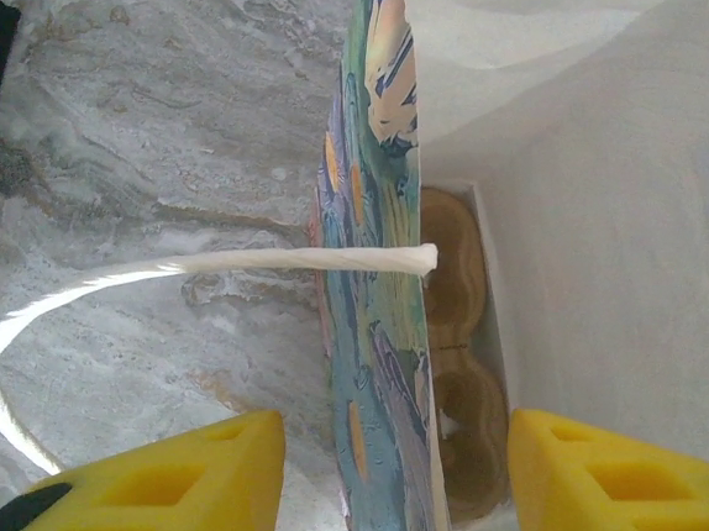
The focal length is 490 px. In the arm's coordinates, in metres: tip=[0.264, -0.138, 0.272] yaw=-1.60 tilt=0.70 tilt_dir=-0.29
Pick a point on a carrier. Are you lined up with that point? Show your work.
Carrier: at (463, 368)
Where the gripper would land, going straight down: (316, 387)
Error right in the picture ≈ 0.095 m
Error up in the picture ≈ 0.013 m
Picture right, in the arm's axes = (cos(yaw), sin(yaw)) = (cos(-1.60), sin(-1.60)) = (-0.029, -1.000)
Picture up, in the arm's axes = (-sin(yaw), cos(yaw)) = (1.000, -0.029)
Move = error right × picture right + error up × picture up = 0.095 × (-0.029, -1.000) + 0.013 × (1.000, -0.029) = (0.010, -0.095) m
Target = tip + move = (0.264, -0.138) + (0.010, -0.095) = (0.274, -0.233) m
Length of the move = √(0.010² + (-0.095)²) = 0.096 m
Lined up (within 0.02 m)? 0.096 ≥ 0.02, so no
